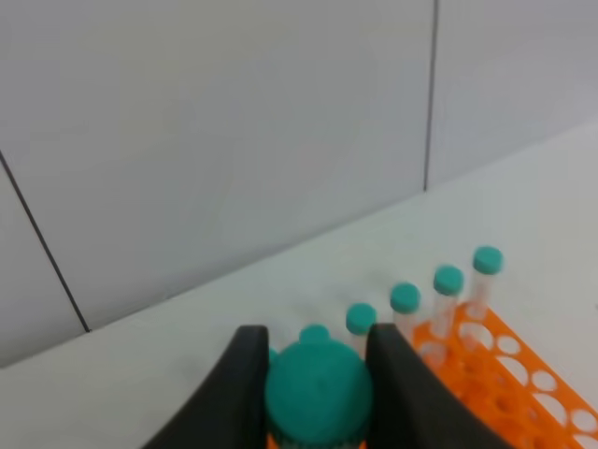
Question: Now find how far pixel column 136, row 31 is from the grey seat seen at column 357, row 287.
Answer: not in this picture

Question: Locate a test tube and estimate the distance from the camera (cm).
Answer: column 319, row 387, 10.6 cm

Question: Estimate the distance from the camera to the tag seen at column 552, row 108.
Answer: not in this picture

